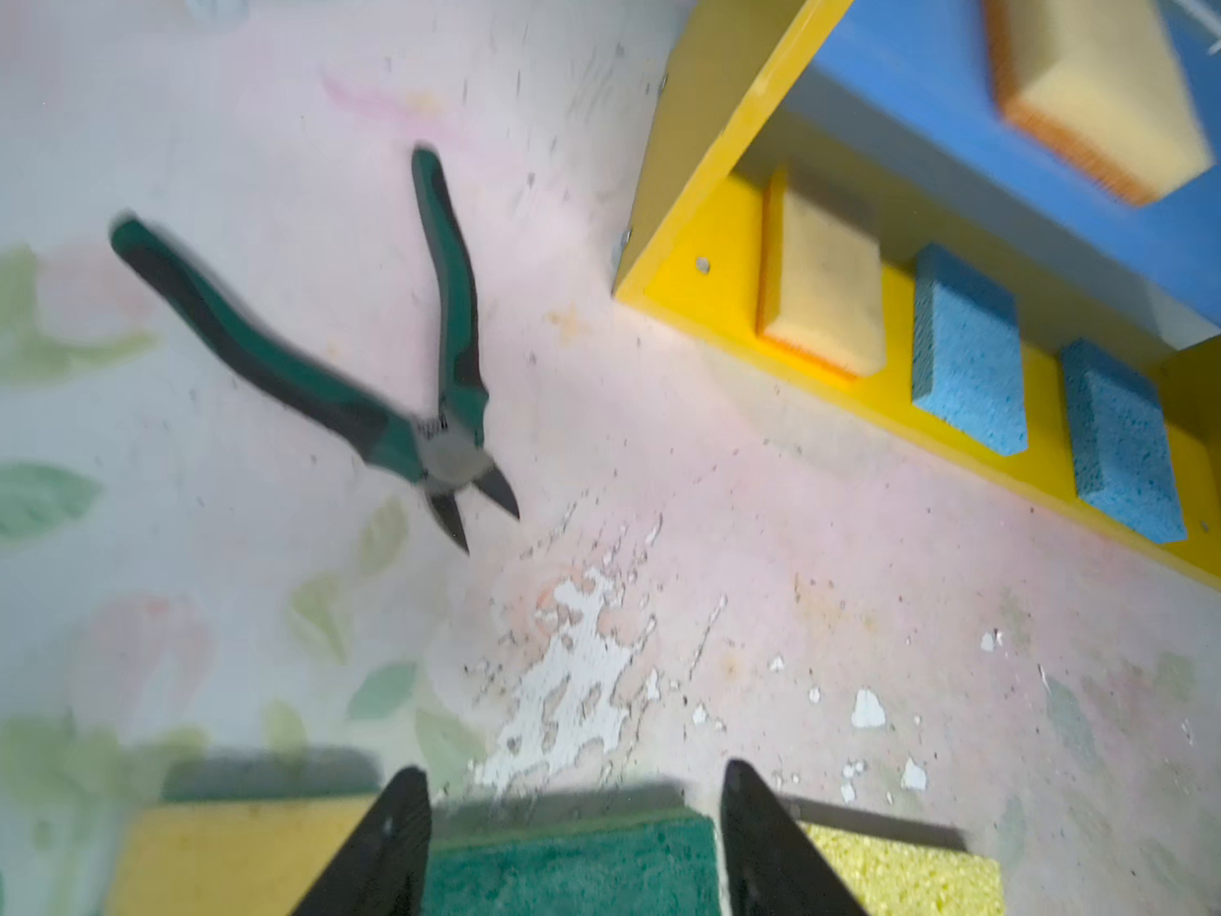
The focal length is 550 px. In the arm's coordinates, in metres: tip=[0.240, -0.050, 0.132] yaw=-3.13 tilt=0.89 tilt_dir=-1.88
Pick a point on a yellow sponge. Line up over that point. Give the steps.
Yellow sponge: pixel (906, 880)
Going straight down, the gripper lands at: (440, 741)
Error right in the image ≈ 0.193 m
Error up in the image ≈ -0.055 m
Image right, in the arm's axes = (cos(yaw), sin(yaw)) = (cos(-3.13), sin(-3.13)) = (-1.000, -0.012)
Image up, in the arm's axes = (-sin(yaw), cos(yaw)) = (0.012, -1.000)
Move = error right × image right + error up × image up = 0.193 × (-1.000, -0.012) + (-0.055) × (0.012, -1.000) = (-0.194, 0.053) m
New position = tip + move = (0.240, -0.050) + (-0.194, 0.053) = (0.046, 0.003) m
Distance to move = √((-0.194)² + 0.053²) = 0.201 m
Lined up before moving (within 0.02 m)? 0.201 ≥ 0.02, so no
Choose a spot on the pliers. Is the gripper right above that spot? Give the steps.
Pliers: pixel (428, 450)
Going straight down, the gripper lands at: (440, 741)
Error right in the image ≈ -0.015 m
Error up in the image ≈ 0.099 m
Image right, in the arm's axes = (cos(yaw), sin(yaw)) = (cos(-3.13), sin(-3.13)) = (-1.000, -0.012)
Image up, in the arm's axes = (-sin(yaw), cos(yaw)) = (0.012, -1.000)
Move = error right × image right + error up × image up = -0.015 × (-1.000, -0.012) + 0.099 × (0.012, -1.000) = (0.016, -0.099) m
New position = tip + move = (0.240, -0.050) + (0.016, -0.099) = (0.256, -0.149) m
Distance to move = √(0.016² + (-0.099)²) = 0.100 m
Lined up (within 0.02 m)? 0.100 ≥ 0.02, so no
